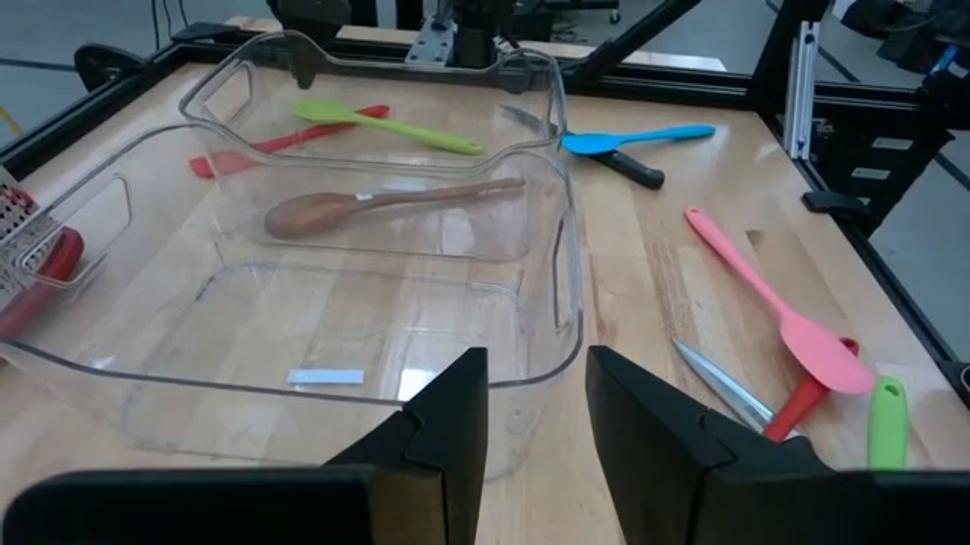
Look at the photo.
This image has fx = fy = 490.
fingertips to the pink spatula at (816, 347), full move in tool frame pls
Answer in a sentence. In the end effector's own frame, reaching the pink spatula at (816, 347) takes a move of 7.8 inches right, 3.6 inches down and 7.1 inches forward.
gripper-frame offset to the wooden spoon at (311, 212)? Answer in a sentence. The TCP reaches the wooden spoon at (311, 212) after a tool-frame translation of 6.1 inches left, 1.2 inches down and 11.6 inches forward.
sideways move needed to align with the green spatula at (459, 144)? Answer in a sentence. Relative to the jaws, the side-to-side position of the green spatula at (459, 144) is 1.6 inches left.
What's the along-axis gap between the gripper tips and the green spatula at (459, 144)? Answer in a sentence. Projected onto the approach axis, the distance from the fingertips to the green spatula at (459, 144) comes to 16.3 inches.
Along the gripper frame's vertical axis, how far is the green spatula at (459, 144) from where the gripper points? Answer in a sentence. The up/down move of the end effector in its own frame that lines it up with the green spatula at (459, 144) is 0.5 inches up.
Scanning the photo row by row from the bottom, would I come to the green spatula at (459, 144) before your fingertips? No.
